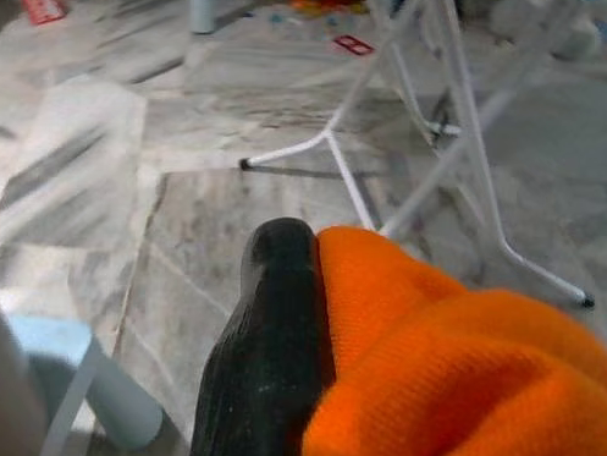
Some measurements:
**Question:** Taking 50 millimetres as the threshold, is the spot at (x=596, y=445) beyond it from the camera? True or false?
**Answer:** true

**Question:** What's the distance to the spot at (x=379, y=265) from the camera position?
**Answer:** 77 millimetres

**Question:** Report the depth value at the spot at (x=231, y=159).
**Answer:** 1195 millimetres

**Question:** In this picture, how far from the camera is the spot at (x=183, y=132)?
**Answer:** 1259 millimetres

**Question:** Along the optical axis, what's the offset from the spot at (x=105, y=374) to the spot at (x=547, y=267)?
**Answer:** 383 millimetres

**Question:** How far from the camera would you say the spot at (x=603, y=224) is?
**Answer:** 1105 millimetres

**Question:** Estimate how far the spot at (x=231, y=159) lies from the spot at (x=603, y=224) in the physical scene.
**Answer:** 851 millimetres

